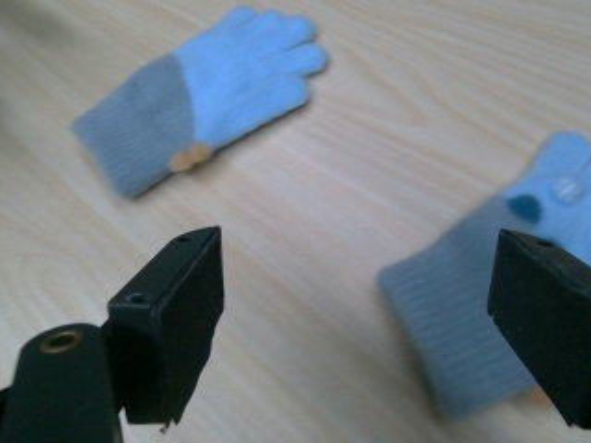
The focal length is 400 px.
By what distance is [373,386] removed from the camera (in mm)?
144

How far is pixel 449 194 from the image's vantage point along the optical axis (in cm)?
17.2

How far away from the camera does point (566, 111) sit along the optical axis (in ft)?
0.591

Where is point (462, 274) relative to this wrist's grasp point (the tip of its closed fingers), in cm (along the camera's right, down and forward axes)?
(4.6, 1.1, 3.1)

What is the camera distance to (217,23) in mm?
243

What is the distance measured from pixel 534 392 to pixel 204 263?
0.125 meters

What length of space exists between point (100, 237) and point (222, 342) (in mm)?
80

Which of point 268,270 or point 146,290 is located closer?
point 146,290

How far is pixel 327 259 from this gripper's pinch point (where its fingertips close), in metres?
0.057

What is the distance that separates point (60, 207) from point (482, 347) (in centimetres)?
19.8

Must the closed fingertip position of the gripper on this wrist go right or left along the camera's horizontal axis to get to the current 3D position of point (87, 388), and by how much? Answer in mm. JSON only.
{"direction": "left", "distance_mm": 42}

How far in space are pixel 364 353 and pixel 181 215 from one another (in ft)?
0.336

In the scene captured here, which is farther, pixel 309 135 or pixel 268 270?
pixel 309 135

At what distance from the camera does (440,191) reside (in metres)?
0.173

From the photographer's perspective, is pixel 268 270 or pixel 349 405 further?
pixel 268 270

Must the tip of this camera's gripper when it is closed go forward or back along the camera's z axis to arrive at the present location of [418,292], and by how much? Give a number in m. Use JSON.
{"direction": "forward", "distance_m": 0.030}

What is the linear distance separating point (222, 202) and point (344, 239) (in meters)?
0.060

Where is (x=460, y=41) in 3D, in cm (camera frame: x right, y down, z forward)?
(8.8, -9.6, 20.8)

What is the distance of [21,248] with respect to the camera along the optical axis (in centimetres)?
19.4

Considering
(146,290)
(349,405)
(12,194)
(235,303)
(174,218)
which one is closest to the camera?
(146,290)

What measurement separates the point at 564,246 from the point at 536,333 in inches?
3.24

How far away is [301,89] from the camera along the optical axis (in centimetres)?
20.3

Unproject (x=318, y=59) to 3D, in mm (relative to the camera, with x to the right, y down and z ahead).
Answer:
(13, -86, 213)

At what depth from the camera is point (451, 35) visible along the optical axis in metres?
0.211

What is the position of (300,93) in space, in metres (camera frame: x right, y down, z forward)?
(0.003, -0.065, 0.202)

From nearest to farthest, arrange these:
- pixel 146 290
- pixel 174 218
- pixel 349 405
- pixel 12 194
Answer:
pixel 146 290 < pixel 349 405 < pixel 174 218 < pixel 12 194

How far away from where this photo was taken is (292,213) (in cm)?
18.0
